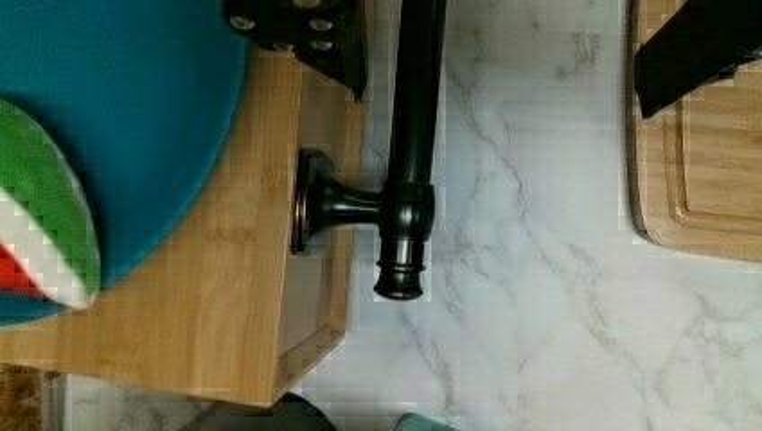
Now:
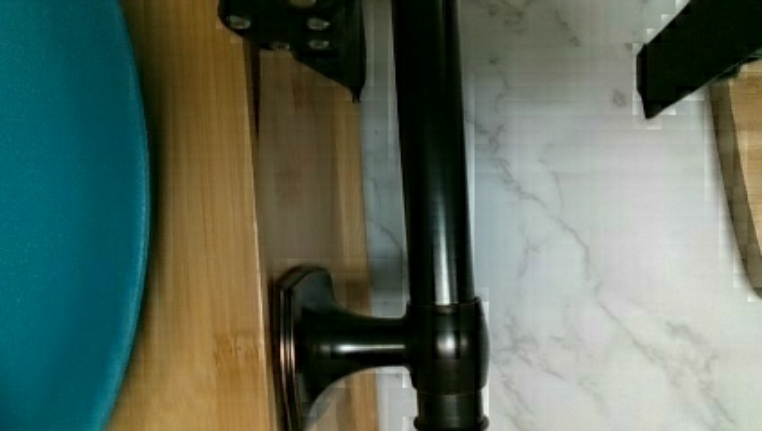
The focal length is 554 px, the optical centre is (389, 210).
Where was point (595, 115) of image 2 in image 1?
[543, 85]
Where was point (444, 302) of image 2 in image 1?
[410, 182]
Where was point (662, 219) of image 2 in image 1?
[578, 169]
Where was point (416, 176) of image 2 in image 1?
[404, 94]
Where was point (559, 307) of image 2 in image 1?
[494, 225]
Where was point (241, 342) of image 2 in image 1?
[279, 171]
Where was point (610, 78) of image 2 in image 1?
[558, 58]
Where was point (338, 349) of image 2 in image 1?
[336, 207]
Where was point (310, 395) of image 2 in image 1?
[310, 232]
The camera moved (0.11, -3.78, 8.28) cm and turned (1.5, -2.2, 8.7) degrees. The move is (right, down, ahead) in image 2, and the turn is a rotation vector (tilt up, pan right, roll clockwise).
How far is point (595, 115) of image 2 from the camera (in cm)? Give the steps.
Same point in image 1: (543, 85)
Lens distortion: small
Without the rotation = (543, 85) rotated by (-1.5, 2.2, -8.7) degrees = (545, 75)
Parallax in x = 545 - 595 = -50 px
Pixels from centre = 545 - 389 = 156 px
Depth = (focal length · move right - pixels from centre · move ahead) / parallax = (554 · 0.11 - 156 · 8.28) / (-50) = (60.94 - 1291.68) / (-50) = -1230.74 / (-50) = 24.6 cm
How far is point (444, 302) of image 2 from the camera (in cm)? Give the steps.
Same point in image 1: (410, 182)
Lens distortion: small
Without the rotation = (410, 182) rotated by (-1.5, 2.2, -8.7) degrees = (428, 192)
Parallax in y = 192 - 302 = -110 px
Pixels from centre = 192 - 210 = -18 px
Depth = (focal length · move down - pixels from centre · move ahead) / parallax = (554 · (-3.78) - (-18) · 8.28) / (-110) = (-2094.12 - (-149.04)) / (-110) = -1945.08 / (-110) = 17.7 cm
